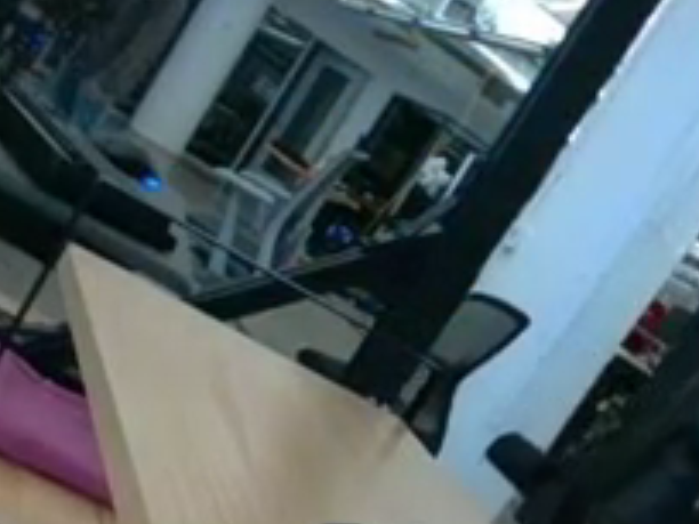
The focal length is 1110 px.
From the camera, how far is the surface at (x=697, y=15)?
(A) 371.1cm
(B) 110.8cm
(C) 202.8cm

A

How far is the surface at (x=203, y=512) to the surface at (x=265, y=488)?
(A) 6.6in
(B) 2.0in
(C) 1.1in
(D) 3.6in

B

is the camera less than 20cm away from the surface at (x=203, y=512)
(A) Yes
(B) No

B

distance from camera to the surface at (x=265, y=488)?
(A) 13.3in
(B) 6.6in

A

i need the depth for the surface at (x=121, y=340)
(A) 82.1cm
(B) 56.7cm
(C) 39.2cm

C

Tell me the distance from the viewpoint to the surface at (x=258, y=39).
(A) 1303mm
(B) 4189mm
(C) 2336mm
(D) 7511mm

B

